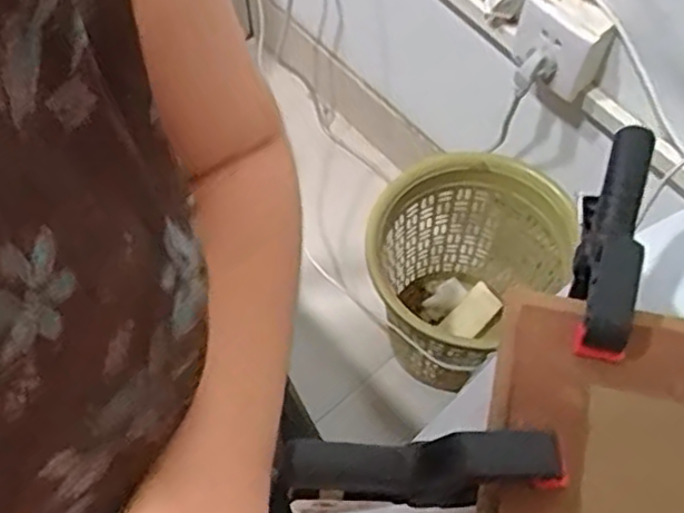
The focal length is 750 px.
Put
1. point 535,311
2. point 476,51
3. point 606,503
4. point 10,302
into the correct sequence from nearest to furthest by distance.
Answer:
point 10,302, point 606,503, point 535,311, point 476,51

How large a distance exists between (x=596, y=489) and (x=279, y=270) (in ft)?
0.538

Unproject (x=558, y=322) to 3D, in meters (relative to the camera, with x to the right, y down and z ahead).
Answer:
(0.094, 0.029, 0.326)

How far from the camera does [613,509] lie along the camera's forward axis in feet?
0.931

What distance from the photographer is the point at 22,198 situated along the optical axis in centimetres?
19.3

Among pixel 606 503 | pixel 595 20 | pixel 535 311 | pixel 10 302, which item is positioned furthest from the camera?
pixel 595 20

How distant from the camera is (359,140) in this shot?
1.323m

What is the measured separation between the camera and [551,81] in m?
0.812

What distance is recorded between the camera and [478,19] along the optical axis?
90.3 centimetres

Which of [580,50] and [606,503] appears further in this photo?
[580,50]

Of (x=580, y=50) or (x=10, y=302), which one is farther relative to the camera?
(x=580, y=50)

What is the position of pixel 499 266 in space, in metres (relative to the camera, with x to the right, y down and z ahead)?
(0.239, 0.018, 1.144)

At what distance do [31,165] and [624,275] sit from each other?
0.237m

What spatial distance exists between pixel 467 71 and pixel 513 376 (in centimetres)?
76.3

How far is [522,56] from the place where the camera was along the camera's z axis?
0.851 m

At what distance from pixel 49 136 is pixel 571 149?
0.819 metres

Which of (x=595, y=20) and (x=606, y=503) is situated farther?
(x=595, y=20)

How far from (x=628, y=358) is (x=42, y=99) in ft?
0.818

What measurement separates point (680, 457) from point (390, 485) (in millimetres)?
116

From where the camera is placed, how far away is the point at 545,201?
0.957m

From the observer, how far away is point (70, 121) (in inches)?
8.07

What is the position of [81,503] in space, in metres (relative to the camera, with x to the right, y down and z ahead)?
(-0.082, 0.078, 0.229)

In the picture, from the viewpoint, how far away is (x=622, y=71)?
31.08 inches
